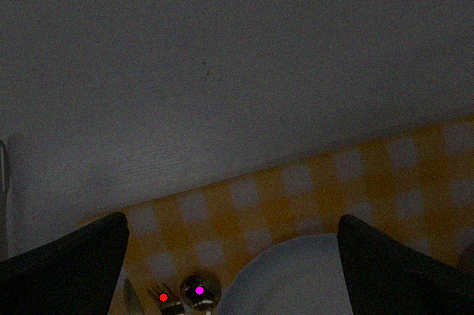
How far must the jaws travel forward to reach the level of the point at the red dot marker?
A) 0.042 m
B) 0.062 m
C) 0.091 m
B
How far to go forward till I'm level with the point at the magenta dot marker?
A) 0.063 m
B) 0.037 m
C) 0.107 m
A
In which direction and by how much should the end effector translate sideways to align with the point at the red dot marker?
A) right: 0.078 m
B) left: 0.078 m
B
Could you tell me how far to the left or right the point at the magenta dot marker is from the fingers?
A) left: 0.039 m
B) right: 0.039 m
A
